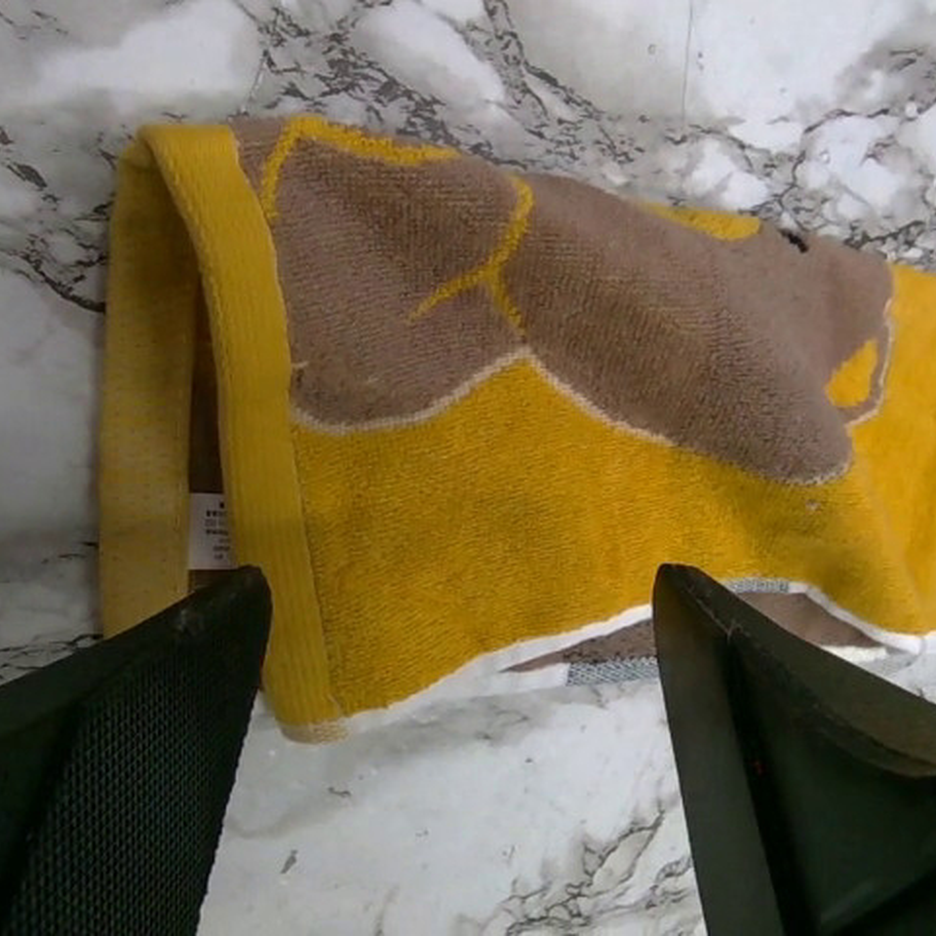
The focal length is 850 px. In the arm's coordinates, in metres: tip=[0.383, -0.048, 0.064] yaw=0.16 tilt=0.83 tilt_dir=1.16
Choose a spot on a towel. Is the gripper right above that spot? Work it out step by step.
Towel: at (496, 385)
Going straight down, the gripper lands at: (373, 533)
Error right in the image ≈ 0.030 m
Error up in the image ≈ 0.031 m
Image right, in the arm's axes = (cos(yaw), sin(yaw)) = (cos(0.16), sin(0.16)) = (0.987, 0.159)
Image up, in the arm's axes = (-sin(yaw), cos(yaw)) = (-0.159, 0.987)
Move = error right × image right + error up × image up = 0.030 × (0.987, 0.159) + 0.031 × (-0.159, 0.987) = (0.025, 0.035) m
New position = tip + move = (0.383, -0.048) + (0.025, 0.035) = (0.408, -0.013) m
Length of the move = √(0.025² + 0.035²) = 0.043 m
Lined up (within 0.02 m)? 0.043 ≥ 0.02, so no
